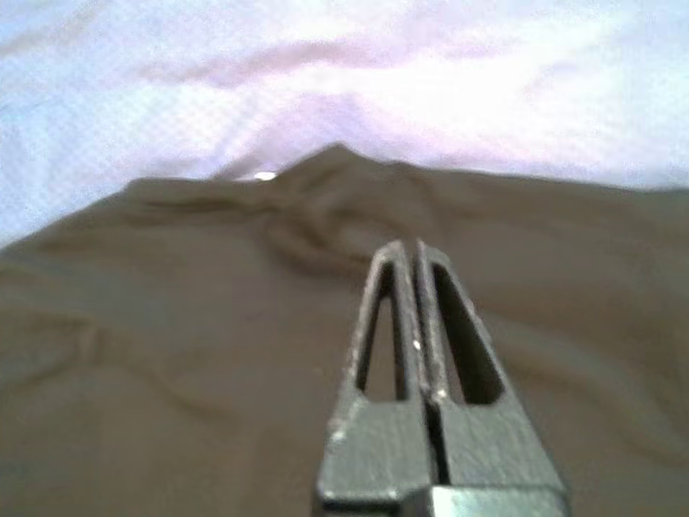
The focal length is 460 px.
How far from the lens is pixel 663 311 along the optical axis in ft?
0.755

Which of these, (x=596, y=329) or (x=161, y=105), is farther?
(x=161, y=105)

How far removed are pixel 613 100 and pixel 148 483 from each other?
37.6 cm

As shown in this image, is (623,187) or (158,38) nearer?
(623,187)

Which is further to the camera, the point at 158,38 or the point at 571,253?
the point at 158,38

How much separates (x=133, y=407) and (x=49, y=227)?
0.503 ft

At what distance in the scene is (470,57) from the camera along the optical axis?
0.938 ft

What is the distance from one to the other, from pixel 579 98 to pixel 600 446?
19.7 cm

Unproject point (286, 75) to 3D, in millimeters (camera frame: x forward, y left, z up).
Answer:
(322, 40, 126)

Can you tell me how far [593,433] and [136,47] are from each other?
0.402 metres

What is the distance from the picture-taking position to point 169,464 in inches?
12.03

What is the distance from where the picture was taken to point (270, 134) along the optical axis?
0.320m

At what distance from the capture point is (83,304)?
0.340 meters

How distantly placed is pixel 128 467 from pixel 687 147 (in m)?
0.398

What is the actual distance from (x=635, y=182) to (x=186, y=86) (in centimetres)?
30.5

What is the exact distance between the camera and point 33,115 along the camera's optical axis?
378mm

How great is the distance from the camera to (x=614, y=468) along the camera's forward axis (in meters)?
0.230

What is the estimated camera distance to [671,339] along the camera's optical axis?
0.228m

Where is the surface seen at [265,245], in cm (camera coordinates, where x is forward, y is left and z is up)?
(31.8, 5.3, 0.9)

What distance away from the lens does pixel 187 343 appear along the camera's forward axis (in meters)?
0.312

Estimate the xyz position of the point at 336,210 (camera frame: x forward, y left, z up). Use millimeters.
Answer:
(297, 5, 31)
